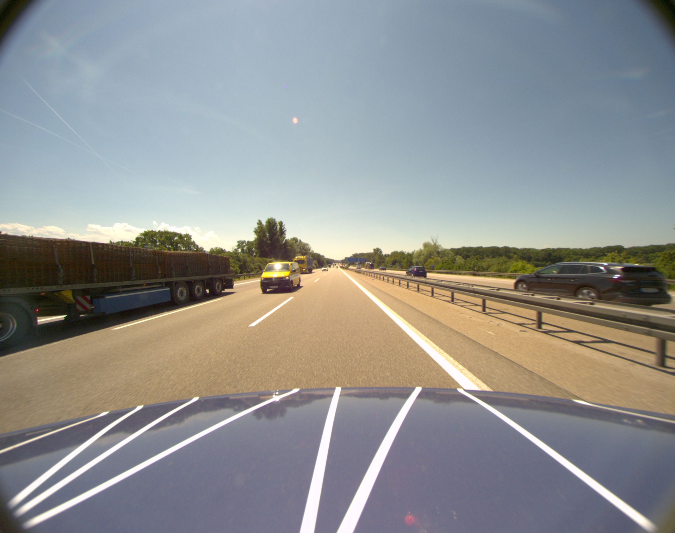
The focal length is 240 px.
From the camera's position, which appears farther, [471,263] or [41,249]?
[471,263]

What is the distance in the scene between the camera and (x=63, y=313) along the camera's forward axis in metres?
6.92

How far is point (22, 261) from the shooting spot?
5320mm

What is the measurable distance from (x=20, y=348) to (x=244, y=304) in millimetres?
6259

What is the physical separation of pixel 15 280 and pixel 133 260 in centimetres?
304

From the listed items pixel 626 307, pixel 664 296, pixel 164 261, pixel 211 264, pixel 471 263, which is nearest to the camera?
pixel 664 296

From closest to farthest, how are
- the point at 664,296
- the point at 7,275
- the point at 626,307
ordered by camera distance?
the point at 7,275
the point at 664,296
the point at 626,307

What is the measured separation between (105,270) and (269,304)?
5.48m

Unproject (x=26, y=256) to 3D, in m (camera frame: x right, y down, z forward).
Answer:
(-7.12, -0.29, 5.41)

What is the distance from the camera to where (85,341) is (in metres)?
5.85

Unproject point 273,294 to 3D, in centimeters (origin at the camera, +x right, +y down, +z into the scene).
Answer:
(-410, 156, 1480)

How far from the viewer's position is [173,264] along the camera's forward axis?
1011cm

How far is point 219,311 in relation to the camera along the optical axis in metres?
9.41

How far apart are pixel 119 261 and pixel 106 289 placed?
1.09 m

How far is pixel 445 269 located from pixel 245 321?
5030 cm

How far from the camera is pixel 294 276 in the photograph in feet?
53.0

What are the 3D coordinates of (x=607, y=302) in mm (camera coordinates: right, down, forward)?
(8378, 1035, 7401)

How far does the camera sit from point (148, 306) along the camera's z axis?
8702 millimetres

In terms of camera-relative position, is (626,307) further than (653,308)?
Yes

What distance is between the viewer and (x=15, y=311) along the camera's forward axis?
5079 mm

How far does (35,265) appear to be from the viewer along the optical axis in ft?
18.2

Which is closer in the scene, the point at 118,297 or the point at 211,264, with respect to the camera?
the point at 118,297

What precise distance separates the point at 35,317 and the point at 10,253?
1463 millimetres
